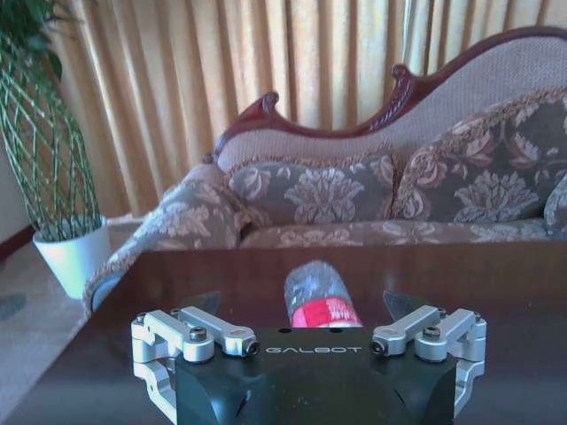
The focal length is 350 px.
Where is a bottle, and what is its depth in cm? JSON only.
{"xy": [318, 297], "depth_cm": 31.3}
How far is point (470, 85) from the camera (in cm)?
144.4
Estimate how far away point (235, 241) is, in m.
1.323
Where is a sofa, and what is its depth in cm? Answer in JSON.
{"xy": [372, 181], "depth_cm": 140.3}
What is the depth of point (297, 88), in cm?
203.8
